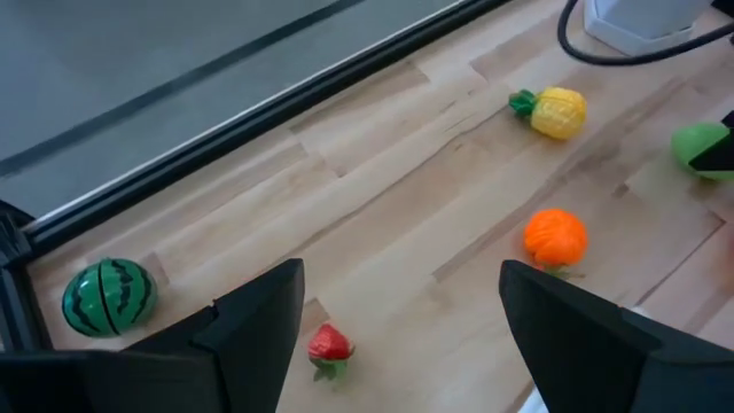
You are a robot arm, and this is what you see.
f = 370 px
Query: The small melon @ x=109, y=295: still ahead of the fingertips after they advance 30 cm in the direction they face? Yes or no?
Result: no
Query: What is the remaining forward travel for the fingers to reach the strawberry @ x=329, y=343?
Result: 0.140 m
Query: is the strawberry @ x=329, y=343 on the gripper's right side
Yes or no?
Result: no
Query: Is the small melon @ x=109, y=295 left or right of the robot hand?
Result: left
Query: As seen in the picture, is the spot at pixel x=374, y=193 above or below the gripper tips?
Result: above
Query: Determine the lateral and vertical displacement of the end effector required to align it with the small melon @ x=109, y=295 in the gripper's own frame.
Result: left 0.207 m / down 0.099 m
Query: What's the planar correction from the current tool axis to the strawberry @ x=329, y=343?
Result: left 0.042 m / down 0.141 m
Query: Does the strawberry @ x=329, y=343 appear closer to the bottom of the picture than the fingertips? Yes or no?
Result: yes
